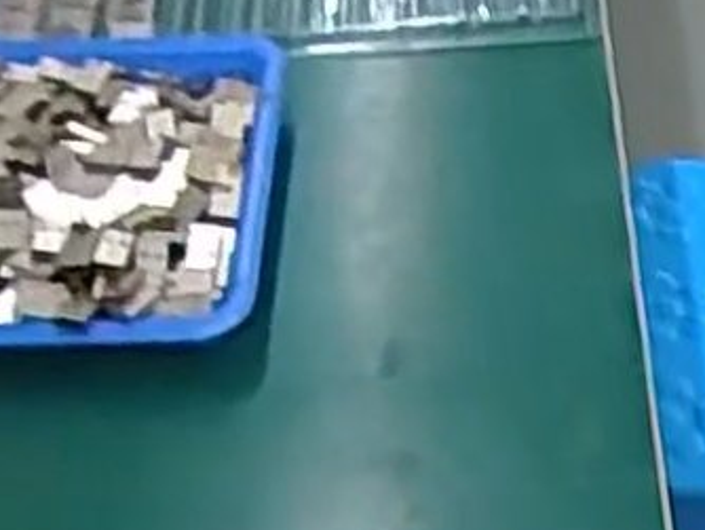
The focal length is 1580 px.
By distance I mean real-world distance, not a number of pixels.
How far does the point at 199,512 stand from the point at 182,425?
0.034 metres

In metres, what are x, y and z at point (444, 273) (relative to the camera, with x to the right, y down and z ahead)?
(0.037, 0.003, 0.638)

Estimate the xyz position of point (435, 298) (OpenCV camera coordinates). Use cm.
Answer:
(3.3, 1.3, 62.9)

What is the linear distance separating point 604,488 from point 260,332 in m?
0.141

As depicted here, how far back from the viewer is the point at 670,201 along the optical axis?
3.454 ft

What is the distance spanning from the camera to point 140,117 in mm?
681

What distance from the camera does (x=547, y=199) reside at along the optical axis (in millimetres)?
662

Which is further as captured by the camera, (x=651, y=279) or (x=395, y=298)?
(x=651, y=279)

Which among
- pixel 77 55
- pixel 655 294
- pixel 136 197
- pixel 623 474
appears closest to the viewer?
pixel 623 474

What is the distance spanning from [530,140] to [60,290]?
212 mm

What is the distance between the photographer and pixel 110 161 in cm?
66.5

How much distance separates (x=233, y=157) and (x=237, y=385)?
10.6cm

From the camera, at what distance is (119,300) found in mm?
602

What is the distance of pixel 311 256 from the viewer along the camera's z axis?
2.097 feet

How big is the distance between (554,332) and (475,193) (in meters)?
0.082

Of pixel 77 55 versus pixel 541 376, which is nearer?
pixel 541 376

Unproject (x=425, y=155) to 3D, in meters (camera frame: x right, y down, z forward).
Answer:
(0.032, -0.048, 0.689)

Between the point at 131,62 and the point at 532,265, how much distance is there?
0.206 m

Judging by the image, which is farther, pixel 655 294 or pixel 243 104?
pixel 655 294

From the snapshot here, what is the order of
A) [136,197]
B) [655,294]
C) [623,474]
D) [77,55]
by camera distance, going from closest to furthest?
1. [623,474]
2. [136,197]
3. [77,55]
4. [655,294]

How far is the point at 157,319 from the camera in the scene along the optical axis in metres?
0.598

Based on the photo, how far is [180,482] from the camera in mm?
575

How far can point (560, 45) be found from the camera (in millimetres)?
718
